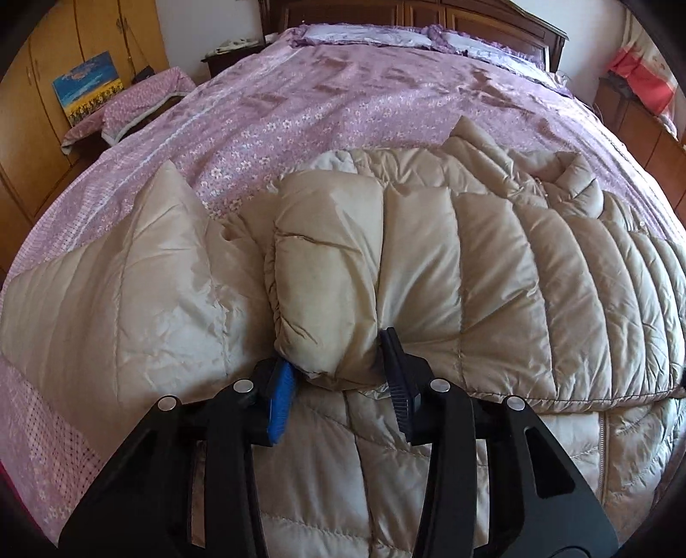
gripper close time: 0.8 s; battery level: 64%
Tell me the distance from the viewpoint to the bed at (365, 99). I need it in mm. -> 305 mm.
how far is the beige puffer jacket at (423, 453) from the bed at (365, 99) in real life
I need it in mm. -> The distance is about 385 mm.
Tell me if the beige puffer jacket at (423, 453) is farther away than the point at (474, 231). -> no
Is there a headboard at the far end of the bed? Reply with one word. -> Yes
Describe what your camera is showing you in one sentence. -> A beige quilted jacket lies on a bed with a floral purple cover, with your two black gripper fingers at its near side and wooden furniture around the room.
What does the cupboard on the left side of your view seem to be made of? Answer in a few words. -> Light brown wood
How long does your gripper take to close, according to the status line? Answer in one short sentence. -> My gripper takes 0.8 s to close.
